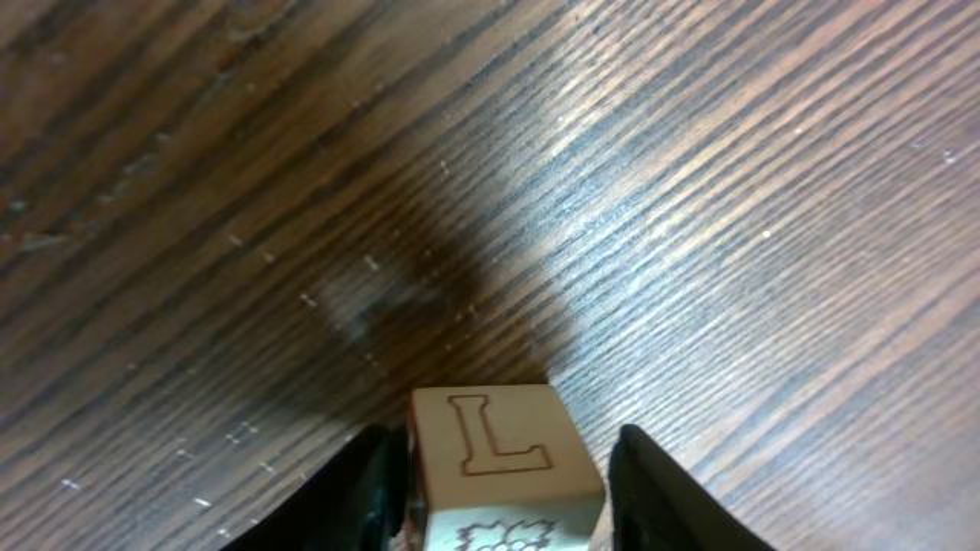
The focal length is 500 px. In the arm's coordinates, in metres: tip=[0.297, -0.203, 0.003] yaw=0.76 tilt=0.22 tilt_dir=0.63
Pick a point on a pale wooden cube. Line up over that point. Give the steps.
Pale wooden cube: at (509, 484)
Where the gripper would land: (486, 453)
Offset right in the image ~ 0.001 m
Offset up in the image ~ 0.006 m (as if seen from straight overhead; perspective puts the point's pixel below the landing spot)
Image right, in the arm's axes = (cos(yaw), sin(yaw)) = (cos(0.76), sin(0.76)) = (0.725, 0.689)
Image up, in the arm's axes = (-sin(yaw), cos(yaw)) = (-0.689, 0.725)
Move = offset right * image right + offset up * image up = 0.001 * (0.725, 0.689) + 0.006 * (-0.689, 0.725) = (-0.003, 0.005) m
New position = tip + move = (0.297, -0.203) + (-0.003, 0.005) = (0.294, -0.198) m
Distance to move = sqrt((-0.003)**2 + 0.005**2) = 0.006 m
Already lined up (within 0.02 m)? 0.006 < 0.02, so yes
